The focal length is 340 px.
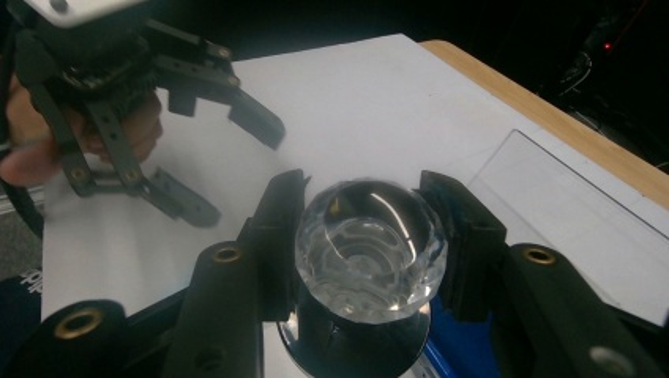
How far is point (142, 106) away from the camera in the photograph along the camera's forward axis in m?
0.21

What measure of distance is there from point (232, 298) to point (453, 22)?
1.51 metres

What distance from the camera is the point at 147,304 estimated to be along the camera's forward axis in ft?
0.73

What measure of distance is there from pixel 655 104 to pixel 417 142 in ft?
5.51

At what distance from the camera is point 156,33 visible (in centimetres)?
20.1

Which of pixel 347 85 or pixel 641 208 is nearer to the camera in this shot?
pixel 641 208

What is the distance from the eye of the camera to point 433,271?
0.08 meters

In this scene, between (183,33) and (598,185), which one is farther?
(598,185)

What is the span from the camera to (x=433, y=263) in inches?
3.21

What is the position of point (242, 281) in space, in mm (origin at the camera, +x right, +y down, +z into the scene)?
(-17, 17, 65)

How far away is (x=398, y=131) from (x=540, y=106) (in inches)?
9.62

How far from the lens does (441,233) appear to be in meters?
0.08

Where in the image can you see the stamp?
(371, 237)

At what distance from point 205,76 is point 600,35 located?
193.1 cm

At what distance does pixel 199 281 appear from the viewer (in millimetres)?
64

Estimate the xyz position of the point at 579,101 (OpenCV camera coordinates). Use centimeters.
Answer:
(120.6, -43.3, 165.9)

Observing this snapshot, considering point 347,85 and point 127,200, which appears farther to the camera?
point 347,85

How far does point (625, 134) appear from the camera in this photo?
155.1 centimetres
